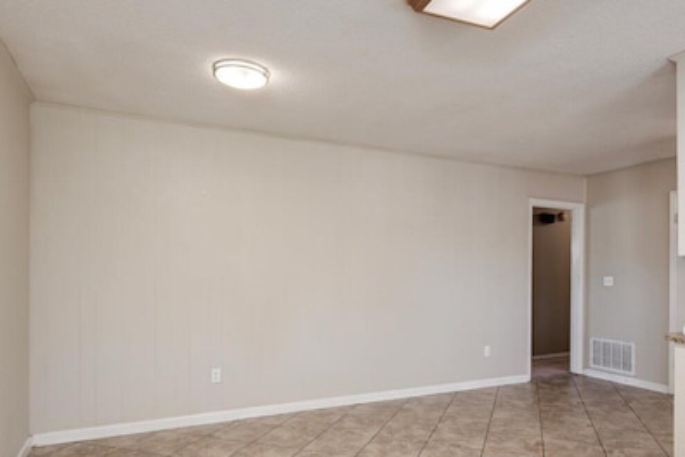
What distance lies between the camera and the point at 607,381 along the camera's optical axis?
16.5 feet

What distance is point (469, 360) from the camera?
4.90 m

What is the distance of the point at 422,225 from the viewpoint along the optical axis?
480cm

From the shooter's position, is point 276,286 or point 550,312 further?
point 550,312

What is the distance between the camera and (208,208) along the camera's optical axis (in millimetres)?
3959

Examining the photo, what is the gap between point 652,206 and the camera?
15.9ft

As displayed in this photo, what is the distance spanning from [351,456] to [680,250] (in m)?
2.39

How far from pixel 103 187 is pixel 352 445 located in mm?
2684

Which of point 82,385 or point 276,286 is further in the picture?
point 276,286

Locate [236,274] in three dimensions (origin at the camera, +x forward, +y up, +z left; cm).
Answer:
(400, -41, 89)

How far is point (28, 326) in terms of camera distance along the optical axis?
3.33 meters

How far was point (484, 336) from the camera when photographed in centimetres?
501

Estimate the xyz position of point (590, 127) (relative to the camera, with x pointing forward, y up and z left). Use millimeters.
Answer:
(3848, 823, -2062)

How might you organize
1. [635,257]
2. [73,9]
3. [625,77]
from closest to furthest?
[73,9] → [625,77] → [635,257]

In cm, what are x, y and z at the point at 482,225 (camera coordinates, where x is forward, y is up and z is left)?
(511, 1, -157)

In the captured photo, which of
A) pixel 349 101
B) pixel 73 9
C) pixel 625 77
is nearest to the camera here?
pixel 73 9

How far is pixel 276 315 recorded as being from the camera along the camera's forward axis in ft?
13.5

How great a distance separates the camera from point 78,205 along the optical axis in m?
3.57

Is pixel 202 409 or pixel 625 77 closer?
pixel 625 77

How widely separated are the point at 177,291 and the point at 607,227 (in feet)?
15.5

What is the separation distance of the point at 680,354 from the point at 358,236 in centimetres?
275

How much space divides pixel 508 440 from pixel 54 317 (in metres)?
3.47

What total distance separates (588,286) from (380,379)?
2.92m
